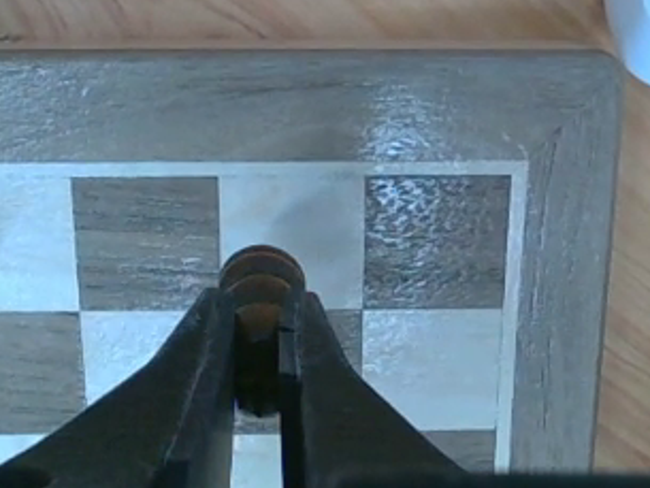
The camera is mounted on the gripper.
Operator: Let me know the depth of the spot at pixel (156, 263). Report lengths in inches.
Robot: 7.7 in from the camera.
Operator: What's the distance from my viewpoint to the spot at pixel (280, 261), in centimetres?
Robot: Its depth is about 17.3 cm.
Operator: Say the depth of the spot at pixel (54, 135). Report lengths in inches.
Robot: Depth: 7.3 in.
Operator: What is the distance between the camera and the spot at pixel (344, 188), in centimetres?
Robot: Its depth is about 19.2 cm.
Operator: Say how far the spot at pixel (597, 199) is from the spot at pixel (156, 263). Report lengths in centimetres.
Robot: About 9.4 cm apart.
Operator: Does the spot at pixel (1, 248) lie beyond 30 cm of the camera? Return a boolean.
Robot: False
